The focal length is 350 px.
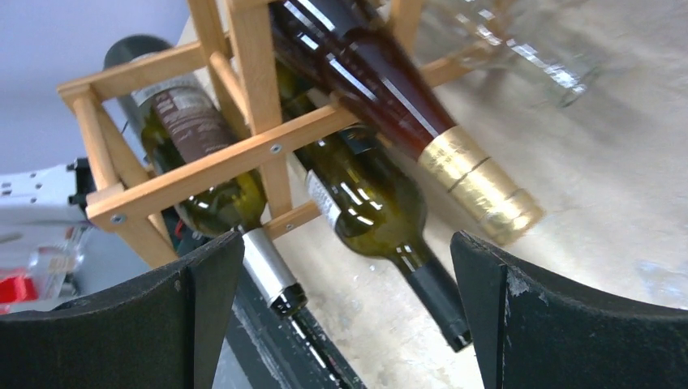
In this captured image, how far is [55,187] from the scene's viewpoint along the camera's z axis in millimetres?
436

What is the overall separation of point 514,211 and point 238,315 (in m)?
0.405

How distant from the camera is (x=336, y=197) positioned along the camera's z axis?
0.257 meters

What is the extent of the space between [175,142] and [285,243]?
20.2 cm

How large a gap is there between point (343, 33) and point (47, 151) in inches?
28.45

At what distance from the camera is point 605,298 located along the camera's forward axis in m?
0.078

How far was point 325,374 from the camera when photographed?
0.383 m

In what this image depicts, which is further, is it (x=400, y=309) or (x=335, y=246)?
(x=335, y=246)

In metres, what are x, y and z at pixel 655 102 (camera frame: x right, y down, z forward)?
(0.213, -0.068, 0.243)

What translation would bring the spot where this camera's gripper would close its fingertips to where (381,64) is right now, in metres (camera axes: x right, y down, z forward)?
(0.019, -0.092, 0.048)

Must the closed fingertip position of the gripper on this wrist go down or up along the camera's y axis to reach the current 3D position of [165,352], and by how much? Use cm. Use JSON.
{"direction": "down", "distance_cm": 2.2}

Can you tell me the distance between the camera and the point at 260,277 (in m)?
0.265

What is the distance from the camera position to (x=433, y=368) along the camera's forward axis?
318mm

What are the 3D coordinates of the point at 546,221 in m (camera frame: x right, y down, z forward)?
(0.154, 0.017, 0.276)

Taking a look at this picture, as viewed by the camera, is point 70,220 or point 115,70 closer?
point 115,70

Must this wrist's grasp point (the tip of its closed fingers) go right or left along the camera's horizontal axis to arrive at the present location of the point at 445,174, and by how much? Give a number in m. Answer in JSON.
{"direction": "right", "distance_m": 0.050}

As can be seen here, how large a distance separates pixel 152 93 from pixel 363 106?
0.196 m

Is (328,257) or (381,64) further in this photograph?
(328,257)

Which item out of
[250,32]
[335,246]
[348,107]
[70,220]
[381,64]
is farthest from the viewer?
[70,220]

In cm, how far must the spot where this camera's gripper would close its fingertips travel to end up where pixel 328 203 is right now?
11.1

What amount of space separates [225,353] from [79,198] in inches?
10.86

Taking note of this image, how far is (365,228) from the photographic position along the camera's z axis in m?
0.250

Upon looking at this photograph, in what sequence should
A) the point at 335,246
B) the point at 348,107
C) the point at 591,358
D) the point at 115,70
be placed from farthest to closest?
1. the point at 335,246
2. the point at 115,70
3. the point at 348,107
4. the point at 591,358

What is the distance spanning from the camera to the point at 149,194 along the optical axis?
20.7cm

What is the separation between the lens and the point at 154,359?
81 mm

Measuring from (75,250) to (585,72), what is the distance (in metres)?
1.001

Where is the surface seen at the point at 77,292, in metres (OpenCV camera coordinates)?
(-0.640, 0.217, 0.816)
